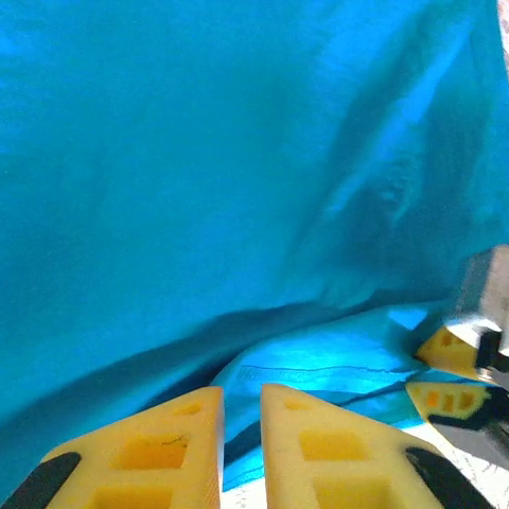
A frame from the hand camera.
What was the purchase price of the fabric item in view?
The price of the fabric item cannot be determined from the photo.
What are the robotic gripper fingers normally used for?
They are normally used for grasping and holding objects.
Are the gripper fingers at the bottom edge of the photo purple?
No, the gripper fingers at the bottom edge are yellow.
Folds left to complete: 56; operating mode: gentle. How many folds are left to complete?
56 folds.
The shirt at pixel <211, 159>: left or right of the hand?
left
